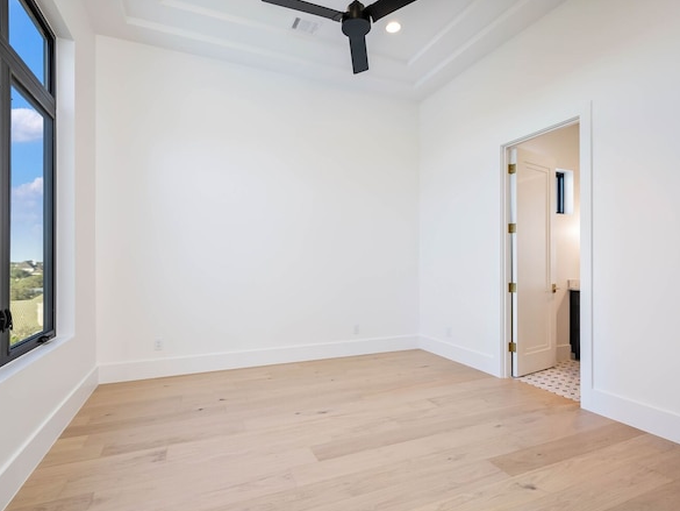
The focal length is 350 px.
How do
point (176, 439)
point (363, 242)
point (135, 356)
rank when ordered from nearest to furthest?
point (176, 439)
point (135, 356)
point (363, 242)

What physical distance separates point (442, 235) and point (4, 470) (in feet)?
13.5

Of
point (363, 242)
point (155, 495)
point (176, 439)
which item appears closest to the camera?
point (155, 495)

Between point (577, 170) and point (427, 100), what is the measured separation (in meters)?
2.04

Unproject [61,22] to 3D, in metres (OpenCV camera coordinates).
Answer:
(-1.97, -1.64, 2.52)

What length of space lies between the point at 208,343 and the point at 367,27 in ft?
10.6

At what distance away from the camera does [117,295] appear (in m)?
3.40

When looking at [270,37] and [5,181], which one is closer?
[5,181]

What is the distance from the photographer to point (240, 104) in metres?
3.86

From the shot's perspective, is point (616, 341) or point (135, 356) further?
point (135, 356)

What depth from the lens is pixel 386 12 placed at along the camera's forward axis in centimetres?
252

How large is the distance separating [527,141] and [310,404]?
3218 millimetres

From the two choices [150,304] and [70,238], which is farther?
[150,304]

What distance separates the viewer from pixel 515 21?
3.16 meters

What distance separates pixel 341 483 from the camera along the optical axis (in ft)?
5.96

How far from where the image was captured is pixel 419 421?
2.53 m

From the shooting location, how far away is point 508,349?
355 centimetres

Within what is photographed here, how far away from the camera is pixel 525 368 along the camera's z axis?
3601 mm

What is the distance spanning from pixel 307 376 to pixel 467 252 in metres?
2.20

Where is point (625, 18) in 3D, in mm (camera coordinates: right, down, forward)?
(2021, -1676, 2518)

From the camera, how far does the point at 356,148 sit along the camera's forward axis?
441 cm

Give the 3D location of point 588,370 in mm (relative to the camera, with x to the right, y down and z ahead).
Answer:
(1921, 890, 2728)

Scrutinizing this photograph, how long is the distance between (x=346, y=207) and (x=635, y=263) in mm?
2801
